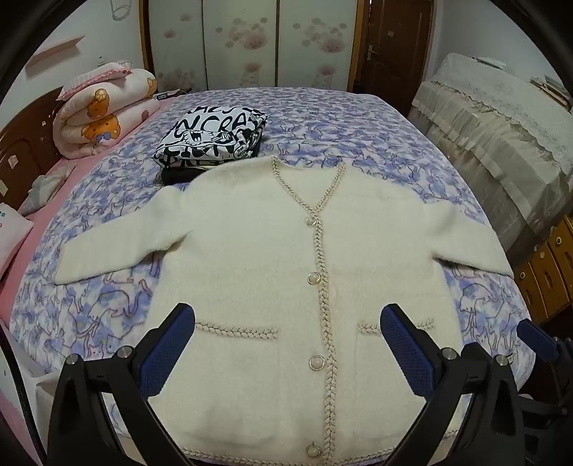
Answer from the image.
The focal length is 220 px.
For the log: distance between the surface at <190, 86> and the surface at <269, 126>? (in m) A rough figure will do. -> 1.79
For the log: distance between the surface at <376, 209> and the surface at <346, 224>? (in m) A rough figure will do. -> 0.10
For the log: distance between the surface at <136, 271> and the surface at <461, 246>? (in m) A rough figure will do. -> 0.71
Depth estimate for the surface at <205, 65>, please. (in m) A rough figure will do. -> 1.54
